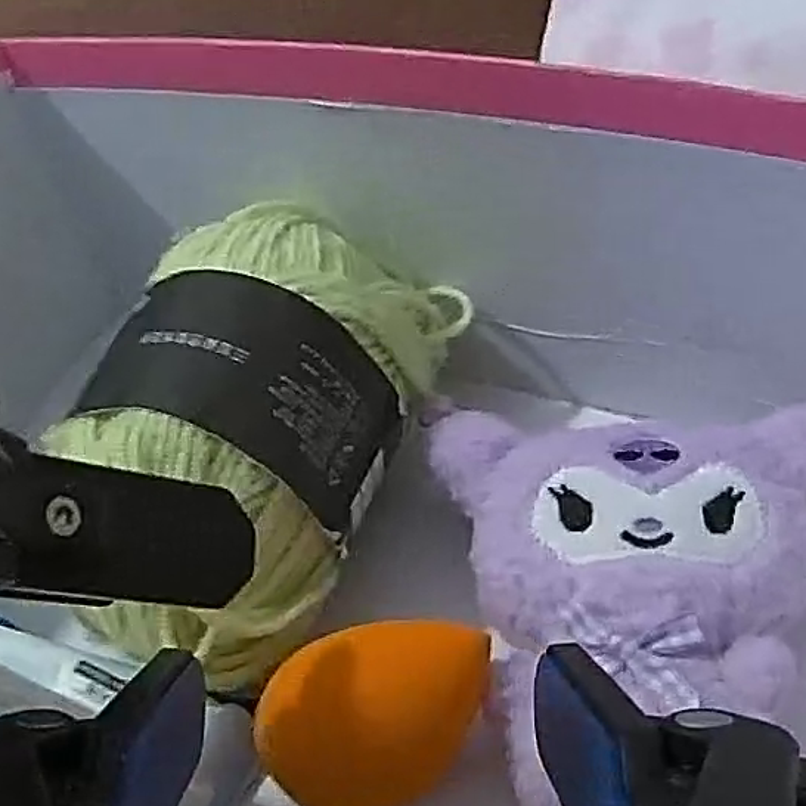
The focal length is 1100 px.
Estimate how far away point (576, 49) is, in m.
0.279
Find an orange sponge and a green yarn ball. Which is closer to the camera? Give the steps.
Orange sponge: at (365, 718), depth: about 21.4 cm
Green yarn ball: at (406, 325), depth: about 26.6 cm
Compare the depths: 21.4 < 26.6
Closer: orange sponge
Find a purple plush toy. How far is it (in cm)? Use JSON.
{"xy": [651, 545], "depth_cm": 22.1}
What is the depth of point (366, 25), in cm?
37.4
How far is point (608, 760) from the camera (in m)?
0.105
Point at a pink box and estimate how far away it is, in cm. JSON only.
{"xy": [684, 251], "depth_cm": 23.9}
